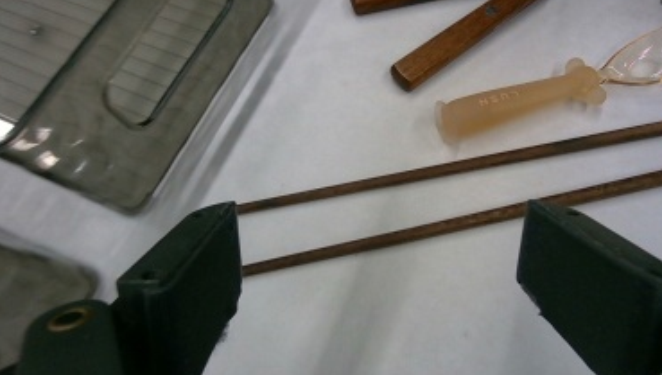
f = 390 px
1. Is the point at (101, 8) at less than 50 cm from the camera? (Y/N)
Y.
